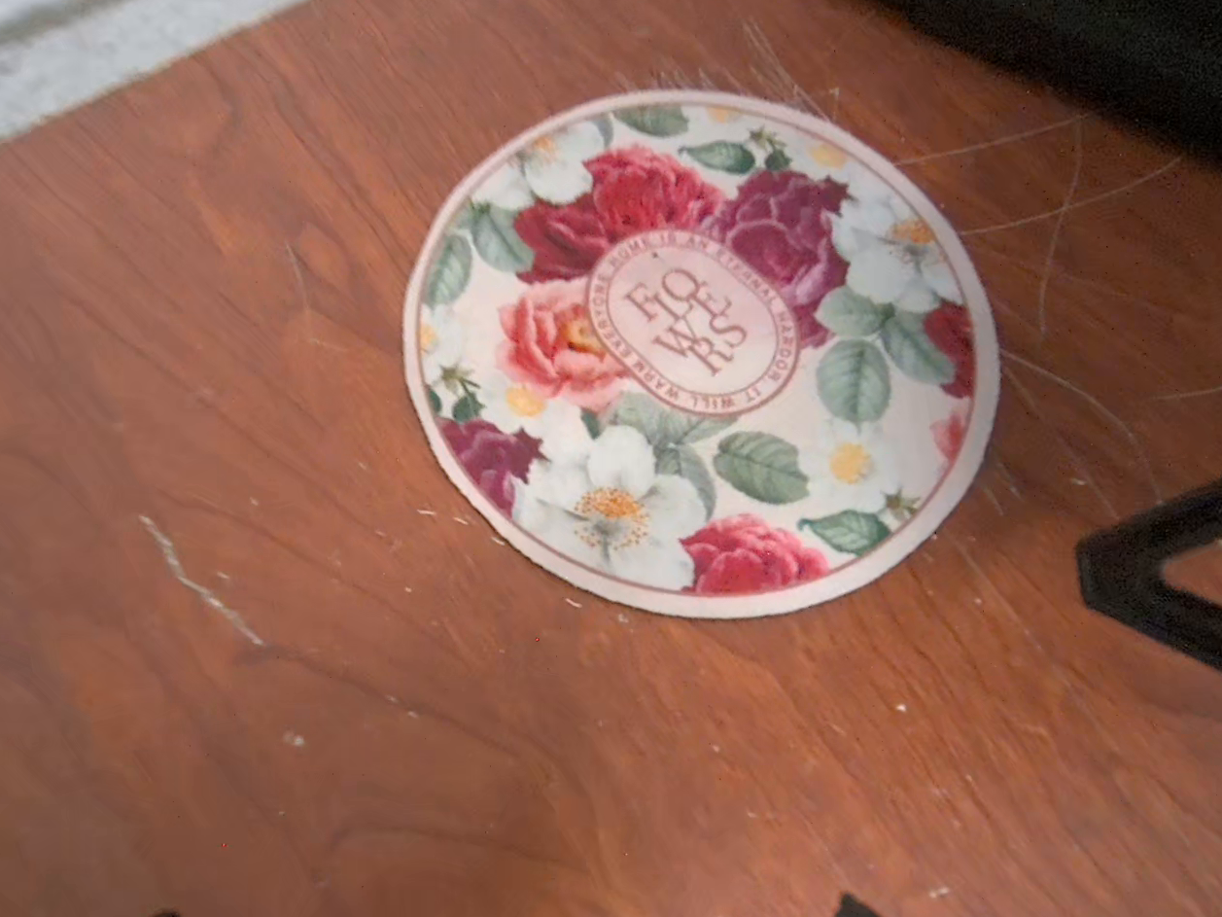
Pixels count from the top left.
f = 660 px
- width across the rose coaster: 18.6 cm
